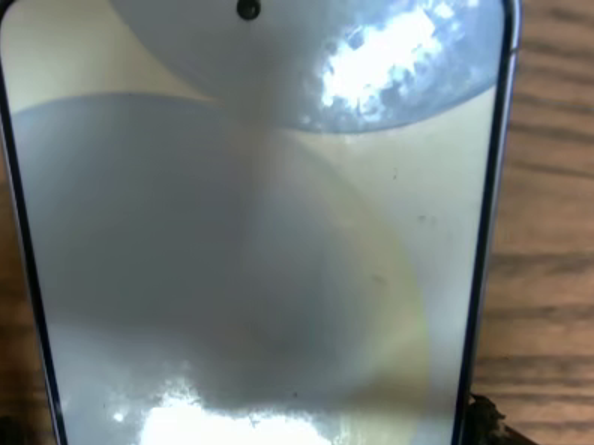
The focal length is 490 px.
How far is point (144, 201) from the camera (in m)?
0.076
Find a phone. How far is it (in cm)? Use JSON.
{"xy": [252, 143], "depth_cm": 7.3}
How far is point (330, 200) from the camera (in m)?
0.076
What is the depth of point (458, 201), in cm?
7.6
